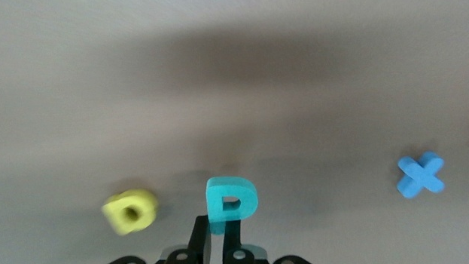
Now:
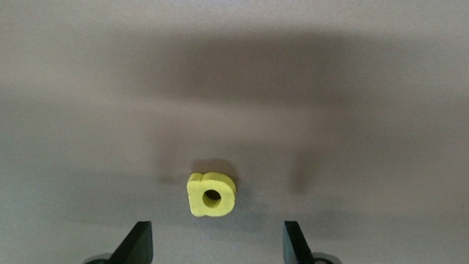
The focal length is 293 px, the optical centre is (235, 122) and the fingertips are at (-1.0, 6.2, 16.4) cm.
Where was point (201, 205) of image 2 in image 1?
[123, 224]
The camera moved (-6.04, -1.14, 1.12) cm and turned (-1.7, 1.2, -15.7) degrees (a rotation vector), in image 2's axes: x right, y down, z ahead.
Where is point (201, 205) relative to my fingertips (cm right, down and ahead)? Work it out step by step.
In image 1: (123, 224)
Lens distortion: small
Corrected for the turn = (123, 224) rotated by (1.7, -1.2, 15.7) degrees = (95, 181)
Disparity in x = 95 − 201 = -106 px
Pixels from centre = 95 − 235 = -140 px
Depth = (focal length × move right − pixels from centre × move ahead) ÷ disparity = (293 × (-6.04) − (-140) × 1.12) ÷ (-106) = (-1769.72 − (-156.8)) ÷ (-106) = -1612.92 ÷ (-106) = 15.2 cm
Right of the camera = (x − centre x) × depth ÷ focal length = (201 − 235) × 15.2 ÷ 293 = -1.8 cm
Down from the camera = (y − centre y) × depth ÷ focal length = (205 − 122) × 15.2 ÷ 293 = 4.3 cm
Offset = (right, down, depth) − fingertips = (-1.8, 4.3, 15.2) − (-1.0, 6.2, 16.4) = (-0.8, -1.9, -1.2) cm
Is that point where the fingertips would close? no
